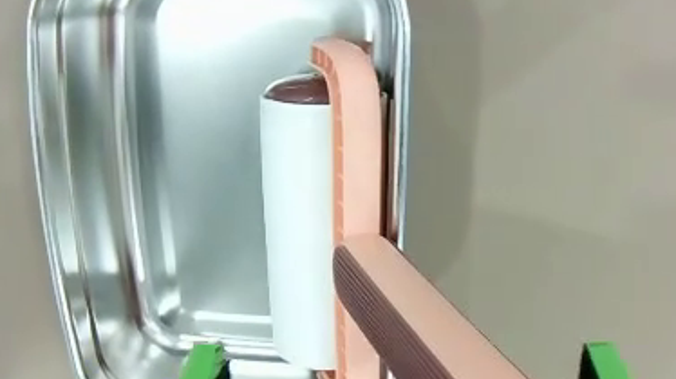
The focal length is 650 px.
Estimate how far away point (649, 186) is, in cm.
26.5
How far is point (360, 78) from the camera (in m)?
0.20
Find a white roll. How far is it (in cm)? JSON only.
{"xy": [295, 127], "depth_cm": 20.6}
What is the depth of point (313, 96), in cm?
21.1
